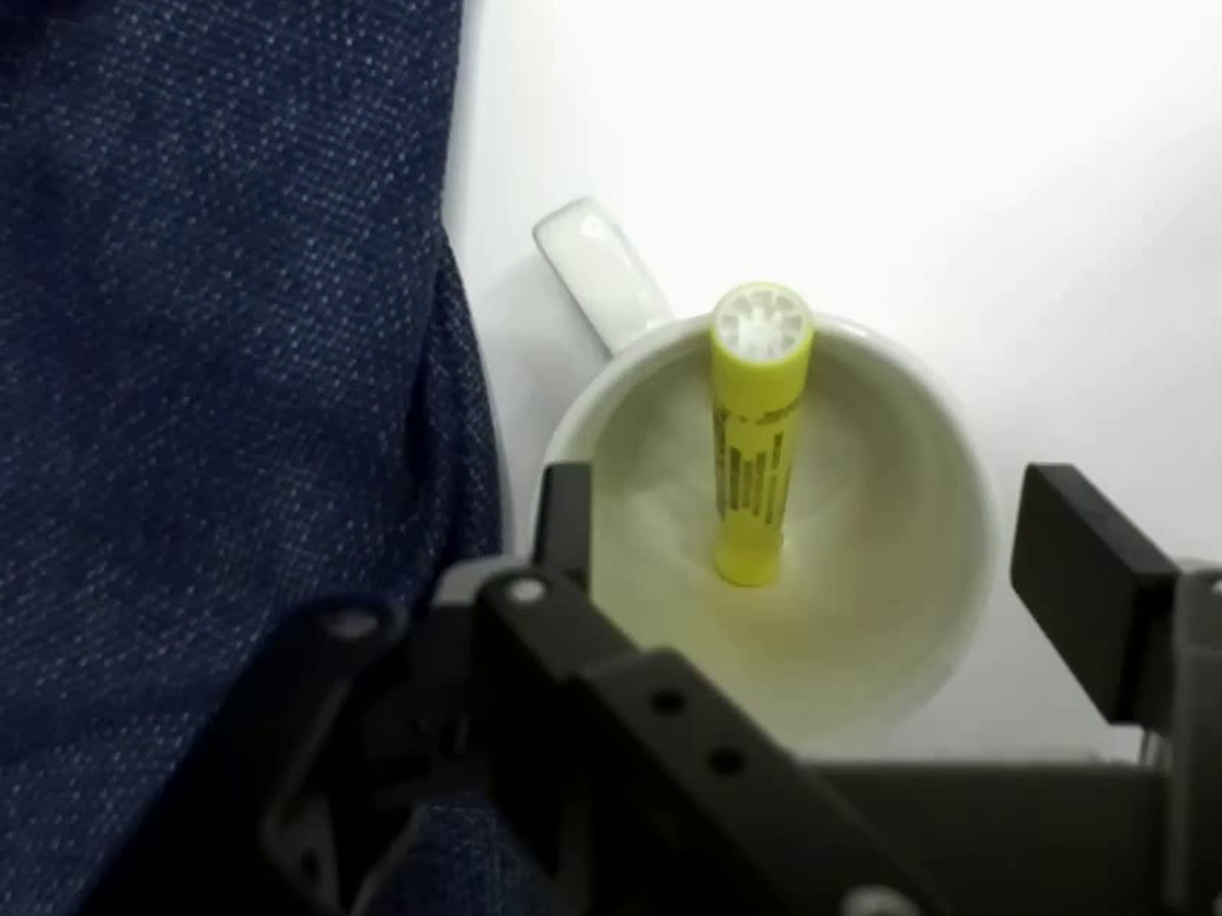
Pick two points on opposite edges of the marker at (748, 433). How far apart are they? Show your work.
Real size ≈ 1.6 cm
Edges: (712, 429), (795, 439)
Size in the image = sqrt((795 - 712)^2 + (439 - 429)^2) = 84 px
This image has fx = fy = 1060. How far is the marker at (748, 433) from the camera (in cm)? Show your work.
Depth = focal length * real size / size in the image = 1060 * 1.6 / 84 = 20.2 cm
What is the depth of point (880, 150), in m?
0.277
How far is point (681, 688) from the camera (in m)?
0.096
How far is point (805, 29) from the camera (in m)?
0.274
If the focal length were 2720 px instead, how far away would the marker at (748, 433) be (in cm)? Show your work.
Depth = focal length * real size / size in the image = 2720 * 1.6 / 84 = 51.8 cm
